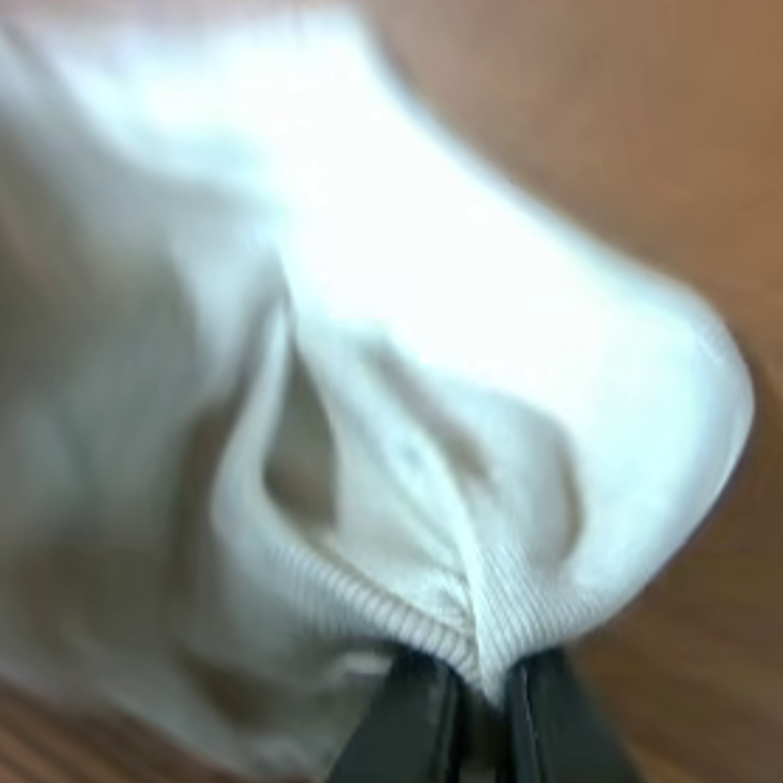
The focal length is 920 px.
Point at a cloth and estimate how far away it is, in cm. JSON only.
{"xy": [336, 418], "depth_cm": 15.9}
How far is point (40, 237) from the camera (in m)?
0.179
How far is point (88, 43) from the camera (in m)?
0.192
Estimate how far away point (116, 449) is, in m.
0.168
